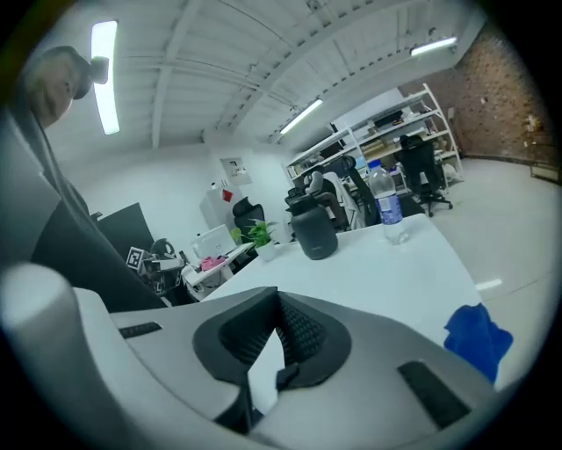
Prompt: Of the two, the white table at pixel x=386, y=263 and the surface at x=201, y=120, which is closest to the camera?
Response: The white table at pixel x=386, y=263, it seems.

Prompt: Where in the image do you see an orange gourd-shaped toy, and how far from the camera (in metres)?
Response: I can't see the orange gourd-shaped toy here.

